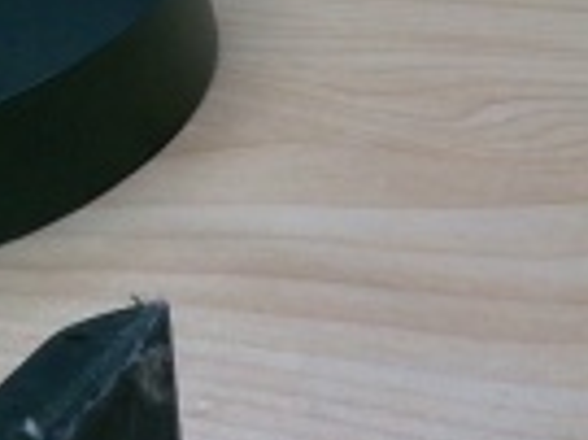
1. distance from camera to the surface at (150,145)?
Approximately 221 mm
2. How far from the camera would you say the surface at (202,381) is?
Approximately 171 mm
3. Tell me the distance between the camera and the surface at (80,111).
Approximately 201 mm
4. Distance, the surface at (237,23) to the surface at (450,28)?
Approximately 58 mm
